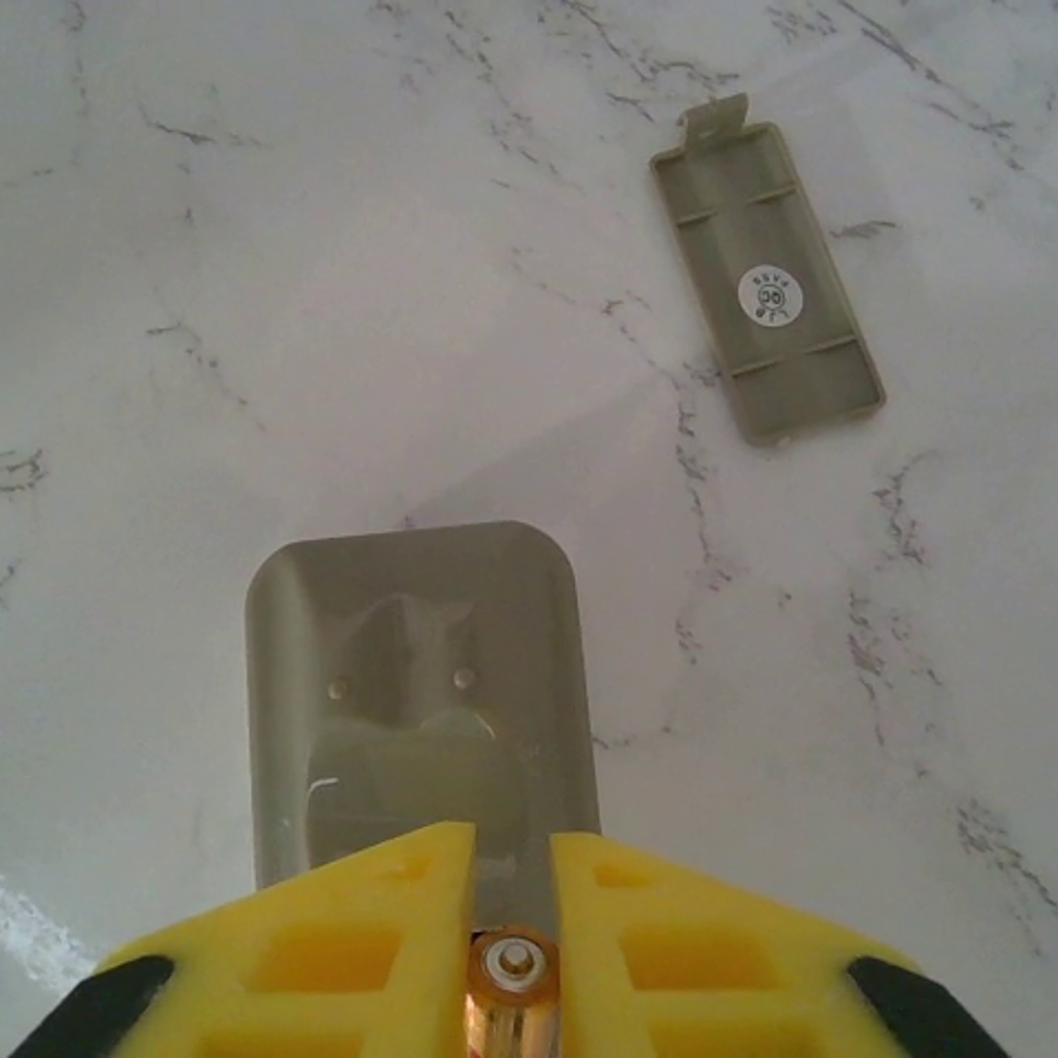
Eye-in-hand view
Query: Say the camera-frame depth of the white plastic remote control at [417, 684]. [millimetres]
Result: 118 mm
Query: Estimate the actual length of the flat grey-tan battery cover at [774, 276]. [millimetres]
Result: 58 mm
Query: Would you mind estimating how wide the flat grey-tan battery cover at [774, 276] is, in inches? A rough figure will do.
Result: 1 in
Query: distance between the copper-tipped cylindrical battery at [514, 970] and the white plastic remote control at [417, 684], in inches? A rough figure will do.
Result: 2 in
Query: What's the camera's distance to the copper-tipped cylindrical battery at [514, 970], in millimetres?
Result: 77 mm
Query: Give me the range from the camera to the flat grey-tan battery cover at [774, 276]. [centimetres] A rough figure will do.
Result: 15 cm
